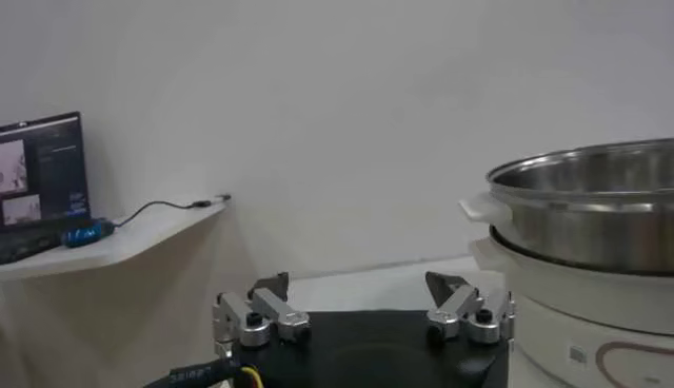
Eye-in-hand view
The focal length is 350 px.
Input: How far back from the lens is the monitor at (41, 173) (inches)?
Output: I'd say 30 in.
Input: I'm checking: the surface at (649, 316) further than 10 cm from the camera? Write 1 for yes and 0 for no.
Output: 1
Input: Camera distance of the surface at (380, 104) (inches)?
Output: It's about 28 in away.
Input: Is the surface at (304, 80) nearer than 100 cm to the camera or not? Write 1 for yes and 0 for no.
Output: 1
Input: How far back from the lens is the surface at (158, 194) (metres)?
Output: About 0.80 m from the camera.
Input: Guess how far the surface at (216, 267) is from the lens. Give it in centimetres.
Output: Its depth is about 82 cm.
